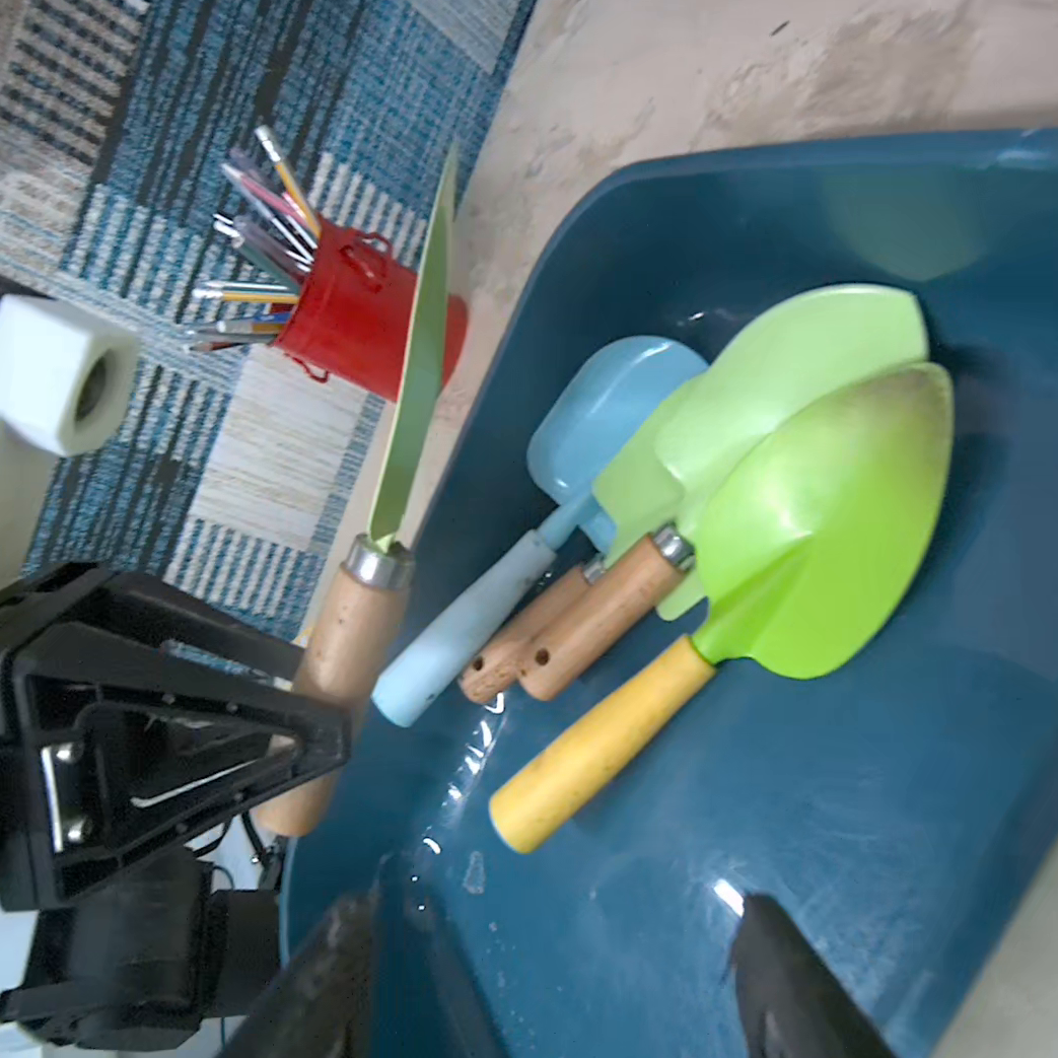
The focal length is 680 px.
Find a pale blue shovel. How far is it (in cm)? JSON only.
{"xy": [637, 370], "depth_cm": 29.6}
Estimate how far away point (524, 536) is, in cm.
34.2
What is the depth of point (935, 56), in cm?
25.4
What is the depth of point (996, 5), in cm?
24.0
